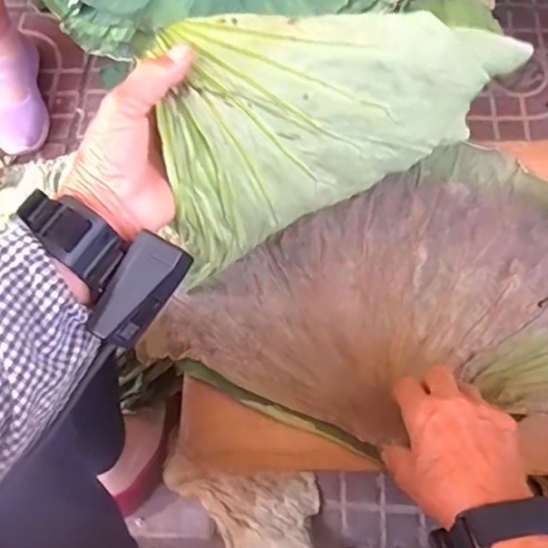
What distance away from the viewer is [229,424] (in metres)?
0.498

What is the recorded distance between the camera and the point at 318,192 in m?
0.486

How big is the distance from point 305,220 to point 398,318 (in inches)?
5.22

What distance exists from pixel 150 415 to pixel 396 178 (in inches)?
15.76

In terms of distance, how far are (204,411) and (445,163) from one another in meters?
0.347

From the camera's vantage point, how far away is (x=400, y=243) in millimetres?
552

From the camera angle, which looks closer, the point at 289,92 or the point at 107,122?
the point at 107,122

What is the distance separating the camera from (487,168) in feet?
1.921

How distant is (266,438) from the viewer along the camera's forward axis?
1.621 ft

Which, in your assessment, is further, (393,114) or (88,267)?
(393,114)

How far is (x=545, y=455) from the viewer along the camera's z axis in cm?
48.0

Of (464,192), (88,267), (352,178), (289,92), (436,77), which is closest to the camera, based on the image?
(88,267)

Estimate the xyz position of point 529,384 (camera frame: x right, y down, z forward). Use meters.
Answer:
(0.220, 0.095, 0.489)

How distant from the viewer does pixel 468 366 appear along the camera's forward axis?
505 millimetres

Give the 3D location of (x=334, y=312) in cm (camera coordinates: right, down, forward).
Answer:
(5.7, 3.6, 53.5)

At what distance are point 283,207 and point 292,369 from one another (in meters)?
0.151

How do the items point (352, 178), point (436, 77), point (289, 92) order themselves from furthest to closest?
point (352, 178), point (436, 77), point (289, 92)

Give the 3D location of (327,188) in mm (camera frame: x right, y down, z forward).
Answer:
(46, -74, 490)

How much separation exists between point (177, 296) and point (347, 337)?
0.166m

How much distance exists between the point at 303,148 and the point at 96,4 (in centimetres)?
44.3

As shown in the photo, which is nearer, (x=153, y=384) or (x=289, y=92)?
(x=289, y=92)

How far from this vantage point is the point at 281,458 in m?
0.492

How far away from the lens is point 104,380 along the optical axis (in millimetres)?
632
